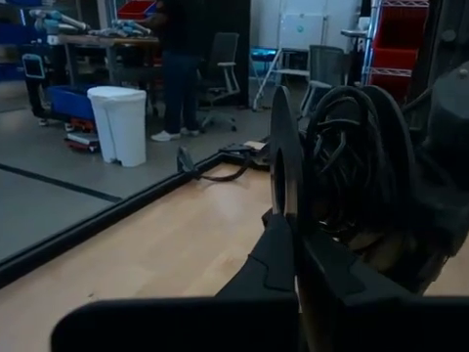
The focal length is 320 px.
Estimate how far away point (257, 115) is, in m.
4.582
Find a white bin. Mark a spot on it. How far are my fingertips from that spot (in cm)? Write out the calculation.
Where the fingertips would meet: pixel (300, 234), depth ≈ 11.0 cm
White bin: pixel (117, 102), depth ≈ 249.0 cm
Forward = object depth − fingertip depth = 249.0 − 11.0 = 238.0 cm
Right of the fingertips ≈ -122.1 cm
Down from the fingertips ≈ -62.5 cm
Straight-line distance = √(forward² + right² + down²) = √(238.0² + (-122.1)² + (-62.5)²) = 274.7 cm
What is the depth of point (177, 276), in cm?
36.2
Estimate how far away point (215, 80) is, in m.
3.678
